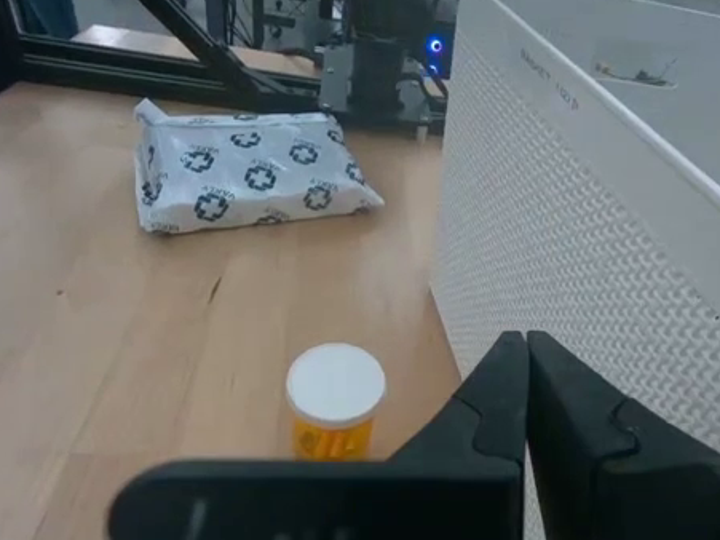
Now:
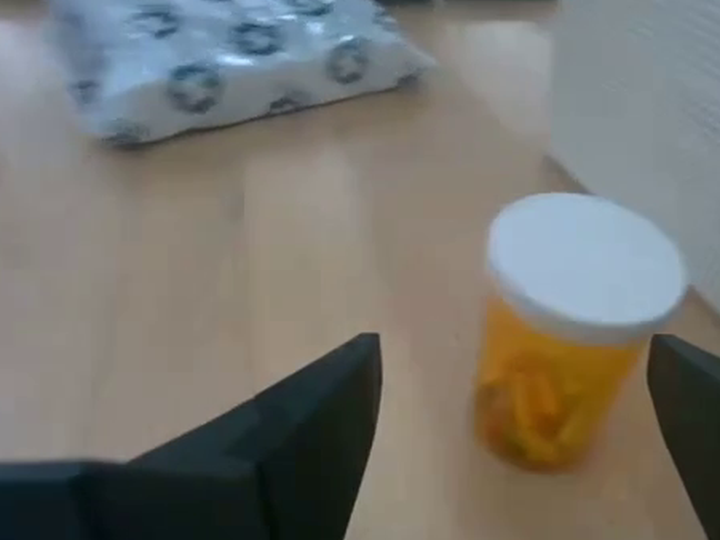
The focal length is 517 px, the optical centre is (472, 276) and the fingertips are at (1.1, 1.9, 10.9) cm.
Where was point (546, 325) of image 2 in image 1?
[311, 421]
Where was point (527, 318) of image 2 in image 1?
[303, 418]
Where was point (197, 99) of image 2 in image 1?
[211, 214]
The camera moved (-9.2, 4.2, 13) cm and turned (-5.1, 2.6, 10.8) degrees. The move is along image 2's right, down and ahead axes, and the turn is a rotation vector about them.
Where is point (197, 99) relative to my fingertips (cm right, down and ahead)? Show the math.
Match in image 1: (211, 214)
Lens distortion: small
Corrected for the turn = (211, 214) rotated by (5.1, -2.6, -10.8) degrees = (166, 219)
Parallax in y = 219 - 99 = 120 px
Pixels from centre = 219 - 276 = -57 px
Depth = (focal length × move down - pixels from centre × move ahead) / parallax = (517 × 4.2 - (-57) × 13) / 120 = (2171.4 - (-741)) / 120 = 2912.4 / 120 = 24.3 cm
Right of the camera ≈ -13.2 cm
Down from the camera ≈ -8.3 cm
From the fingertips = (right, down, depth) - fingertips = (-13.2, -8.3, 24.3) - (1.1, 1.9, 10.9) = (-14.3, -10.2, 13.4) cm
Between the fingers? no
